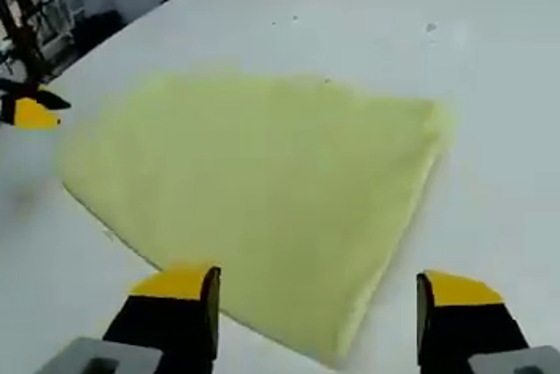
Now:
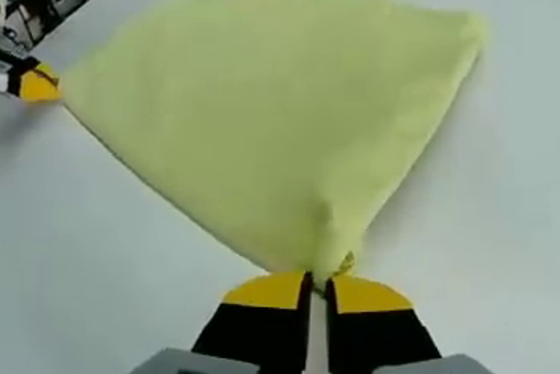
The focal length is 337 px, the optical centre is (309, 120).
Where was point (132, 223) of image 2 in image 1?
hidden
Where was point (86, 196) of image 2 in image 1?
[85, 274]
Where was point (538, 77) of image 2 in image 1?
[496, 169]
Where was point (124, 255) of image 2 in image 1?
hidden
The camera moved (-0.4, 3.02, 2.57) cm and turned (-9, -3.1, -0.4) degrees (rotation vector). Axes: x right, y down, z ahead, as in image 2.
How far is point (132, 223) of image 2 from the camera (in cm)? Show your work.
In image 1: hidden, so can't triangulate
Estimated depth ≈ 16.9 cm
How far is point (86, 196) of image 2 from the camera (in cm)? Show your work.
In image 1: (85, 274)
Lens distortion: too large to triangulate
Estimated depth ≈ 19.2 cm
